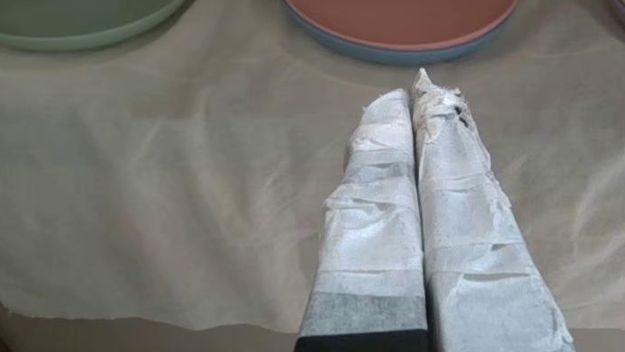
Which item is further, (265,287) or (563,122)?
(265,287)

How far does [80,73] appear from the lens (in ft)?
1.345

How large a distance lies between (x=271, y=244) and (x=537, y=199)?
0.204m

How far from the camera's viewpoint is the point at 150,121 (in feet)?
1.330

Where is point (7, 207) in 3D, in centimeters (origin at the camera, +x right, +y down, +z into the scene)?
(-23.6, 2.3, 47.5)

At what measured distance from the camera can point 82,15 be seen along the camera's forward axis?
451 millimetres

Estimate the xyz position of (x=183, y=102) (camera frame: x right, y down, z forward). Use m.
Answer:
(-0.088, -0.052, 0.409)

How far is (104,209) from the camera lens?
46.1 centimetres

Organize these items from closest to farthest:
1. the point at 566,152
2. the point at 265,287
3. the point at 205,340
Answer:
the point at 566,152, the point at 265,287, the point at 205,340

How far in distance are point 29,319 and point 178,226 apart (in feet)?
0.905

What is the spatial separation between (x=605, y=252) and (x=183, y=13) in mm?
376

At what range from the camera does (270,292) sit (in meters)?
0.501

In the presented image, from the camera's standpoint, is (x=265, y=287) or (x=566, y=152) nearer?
(x=566, y=152)

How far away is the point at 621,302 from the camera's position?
0.465 meters

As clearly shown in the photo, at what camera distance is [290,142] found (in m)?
0.409

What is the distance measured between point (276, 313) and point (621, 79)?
344mm

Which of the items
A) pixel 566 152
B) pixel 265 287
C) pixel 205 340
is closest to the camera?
pixel 566 152

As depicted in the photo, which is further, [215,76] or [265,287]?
[265,287]

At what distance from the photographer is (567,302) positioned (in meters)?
0.470

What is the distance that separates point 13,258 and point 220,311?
0.183 m

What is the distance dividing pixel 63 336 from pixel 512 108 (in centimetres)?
53.3

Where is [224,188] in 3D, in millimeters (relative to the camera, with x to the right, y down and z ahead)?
(-63, 8, 430)

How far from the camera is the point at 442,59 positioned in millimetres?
406
